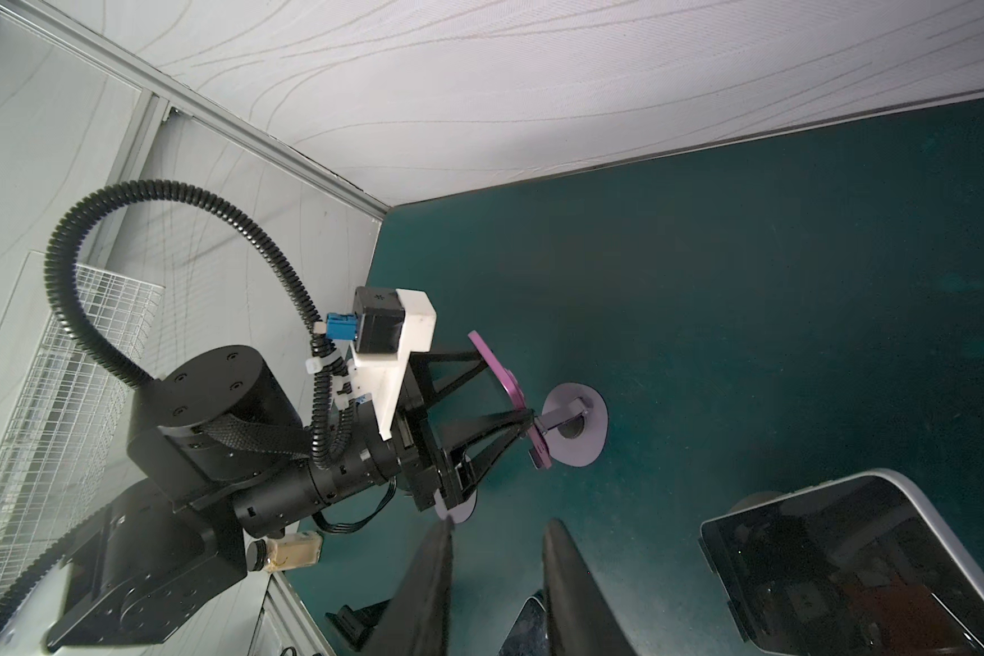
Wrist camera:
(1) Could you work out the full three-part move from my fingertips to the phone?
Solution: Relative to the gripper's fingertips, the phone is positioned 175 mm right, 97 mm down and 51 mm forward.
